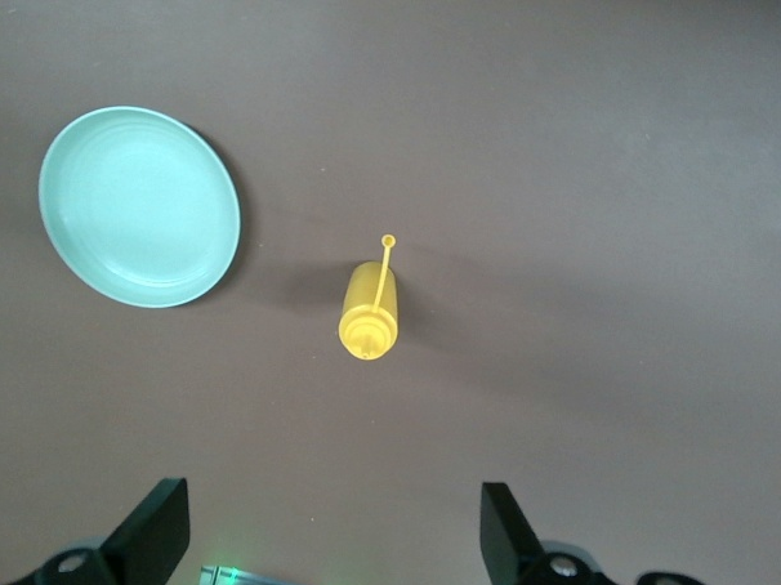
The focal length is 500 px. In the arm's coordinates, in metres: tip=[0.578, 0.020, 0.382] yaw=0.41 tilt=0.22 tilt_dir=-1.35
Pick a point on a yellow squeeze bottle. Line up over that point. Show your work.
Yellow squeeze bottle: pixel (370, 306)
Where the gripper would land: (372, 249)
Offset right in the image ≈ 0.003 m
Offset up in the image ≈ -0.016 m
Image right, in the arm's axes = (cos(yaw), sin(yaw)) = (cos(0.41), sin(0.41)) = (0.917, 0.399)
Image up, in the arm's axes = (-sin(yaw), cos(yaw)) = (-0.399, 0.917)
Move = offset right · image right + offset up · image up = 0.003 · (0.917, 0.399) + (-0.016) · (-0.399, 0.917) = (0.009, -0.013) m
Goal = tip + move = (0.578, 0.020) + (0.009, -0.013) = (0.587, 0.007) m
Distance to move = √(0.009² + (-0.013)²) = 0.016 m
Lined up before the move (within 0.02 m)? 0.016 < 0.02, so yes
